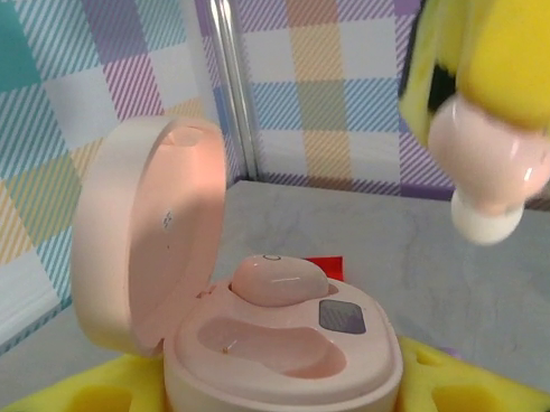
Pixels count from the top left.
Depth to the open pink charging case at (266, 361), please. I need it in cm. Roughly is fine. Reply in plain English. Seen from the camera, the open pink charging case at (266, 361) lies at a depth of 7 cm.
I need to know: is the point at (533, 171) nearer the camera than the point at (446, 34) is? yep
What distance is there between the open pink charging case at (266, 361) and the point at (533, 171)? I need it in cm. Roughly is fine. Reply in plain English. A straight line from the open pink charging case at (266, 361) to the point at (533, 171) would be 5 cm long.
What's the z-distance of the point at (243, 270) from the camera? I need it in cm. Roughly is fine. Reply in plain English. The point at (243, 270) is at a depth of 9 cm.
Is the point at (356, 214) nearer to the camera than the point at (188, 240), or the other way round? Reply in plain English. Of the point at (188, 240) and the point at (356, 214), nearest the camera position is the point at (188, 240).
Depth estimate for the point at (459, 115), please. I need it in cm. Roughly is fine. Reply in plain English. In camera coordinates, the point at (459, 115) has a depth of 7 cm.
